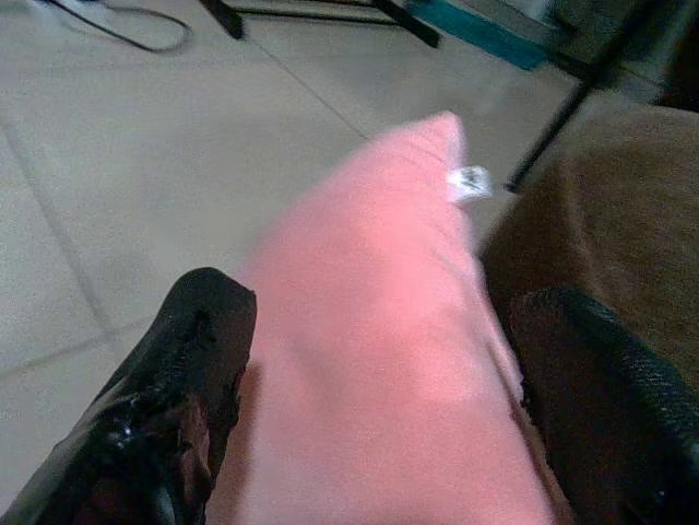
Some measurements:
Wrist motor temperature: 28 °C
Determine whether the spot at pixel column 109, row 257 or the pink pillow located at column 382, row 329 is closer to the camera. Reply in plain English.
The pink pillow located at column 382, row 329, it seems.
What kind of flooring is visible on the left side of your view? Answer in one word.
Tile
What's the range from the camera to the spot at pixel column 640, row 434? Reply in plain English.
Roughly 62 millimetres.
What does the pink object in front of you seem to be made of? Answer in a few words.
Soft, plush fabric
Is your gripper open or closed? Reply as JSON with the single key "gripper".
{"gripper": "open"}
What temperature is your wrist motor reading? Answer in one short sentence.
My wrist motor is reading 28 °C.
